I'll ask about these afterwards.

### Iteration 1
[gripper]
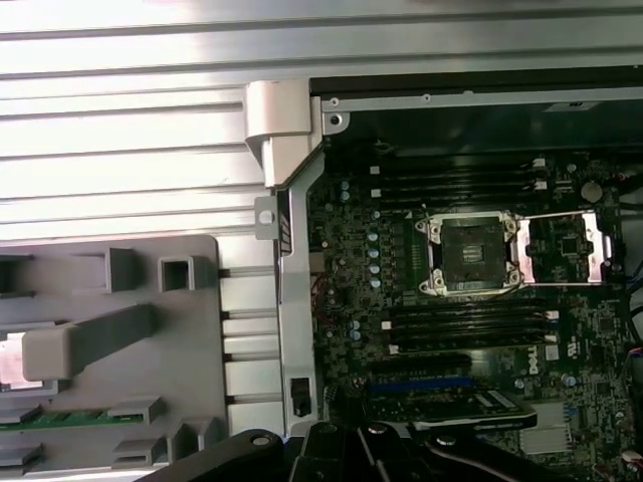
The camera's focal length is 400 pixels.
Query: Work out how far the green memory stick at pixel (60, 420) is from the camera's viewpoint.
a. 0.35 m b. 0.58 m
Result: a.
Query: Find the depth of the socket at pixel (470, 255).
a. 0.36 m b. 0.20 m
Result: a.
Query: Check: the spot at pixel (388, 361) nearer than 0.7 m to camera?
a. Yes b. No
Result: a.

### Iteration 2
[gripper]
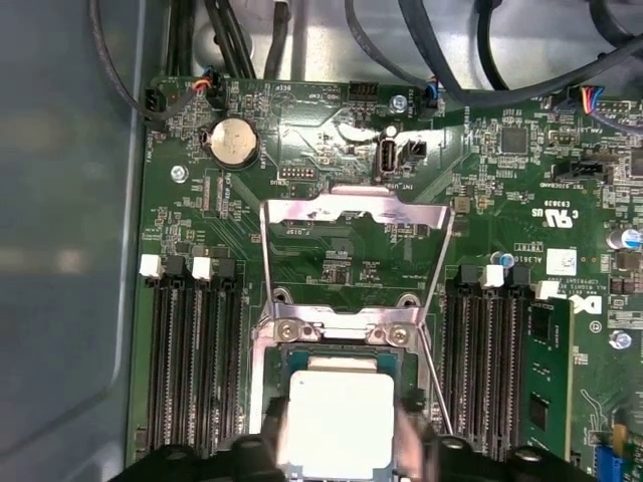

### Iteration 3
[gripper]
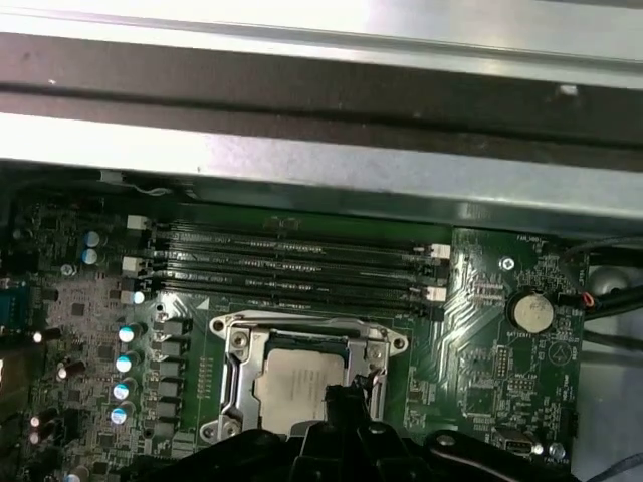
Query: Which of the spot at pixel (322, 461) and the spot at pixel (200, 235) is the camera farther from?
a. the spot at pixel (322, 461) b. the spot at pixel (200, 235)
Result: b.
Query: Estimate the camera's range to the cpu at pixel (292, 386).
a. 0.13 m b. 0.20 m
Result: b.
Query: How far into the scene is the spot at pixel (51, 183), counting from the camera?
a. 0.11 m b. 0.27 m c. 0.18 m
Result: c.

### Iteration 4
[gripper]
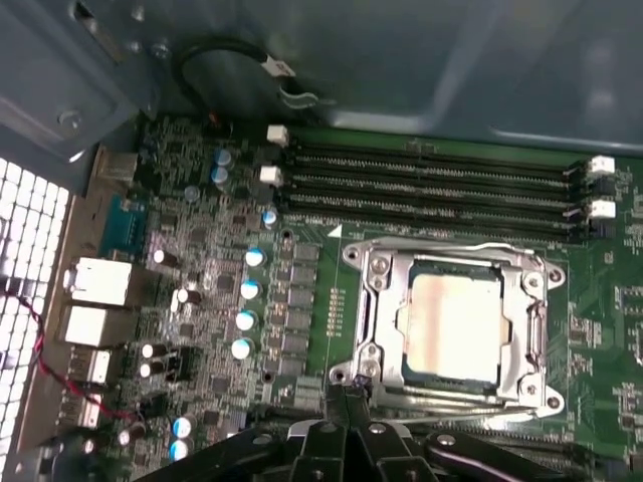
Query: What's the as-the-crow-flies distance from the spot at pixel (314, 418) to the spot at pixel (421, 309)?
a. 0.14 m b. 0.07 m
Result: b.
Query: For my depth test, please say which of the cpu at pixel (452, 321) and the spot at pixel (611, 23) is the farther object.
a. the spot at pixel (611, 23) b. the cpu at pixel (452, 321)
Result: b.
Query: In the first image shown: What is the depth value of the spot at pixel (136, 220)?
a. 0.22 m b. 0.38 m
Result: b.
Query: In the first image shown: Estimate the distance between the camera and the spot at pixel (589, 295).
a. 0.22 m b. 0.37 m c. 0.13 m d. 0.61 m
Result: b.
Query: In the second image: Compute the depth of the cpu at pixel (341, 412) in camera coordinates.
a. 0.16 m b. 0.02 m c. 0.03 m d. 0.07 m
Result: a.
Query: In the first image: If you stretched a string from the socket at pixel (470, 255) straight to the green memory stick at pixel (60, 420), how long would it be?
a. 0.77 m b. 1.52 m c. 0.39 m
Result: c.
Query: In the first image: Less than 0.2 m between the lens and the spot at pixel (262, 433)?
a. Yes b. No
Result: a.
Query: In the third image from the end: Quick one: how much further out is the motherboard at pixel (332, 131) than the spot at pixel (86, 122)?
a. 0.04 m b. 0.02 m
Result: a.
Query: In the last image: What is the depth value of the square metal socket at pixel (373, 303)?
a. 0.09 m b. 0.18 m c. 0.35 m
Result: b.
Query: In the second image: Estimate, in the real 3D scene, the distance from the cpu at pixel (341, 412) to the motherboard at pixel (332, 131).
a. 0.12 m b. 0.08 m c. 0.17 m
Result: a.
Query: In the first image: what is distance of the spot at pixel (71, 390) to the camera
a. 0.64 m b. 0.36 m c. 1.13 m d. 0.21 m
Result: b.
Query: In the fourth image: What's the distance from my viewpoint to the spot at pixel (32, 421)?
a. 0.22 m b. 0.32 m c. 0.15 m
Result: c.
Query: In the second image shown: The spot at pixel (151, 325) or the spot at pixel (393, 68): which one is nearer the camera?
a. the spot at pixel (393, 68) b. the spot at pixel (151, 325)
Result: a.
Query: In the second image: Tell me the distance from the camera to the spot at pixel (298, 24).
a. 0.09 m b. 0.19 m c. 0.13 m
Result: b.
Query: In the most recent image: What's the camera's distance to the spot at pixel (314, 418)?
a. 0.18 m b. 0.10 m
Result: a.
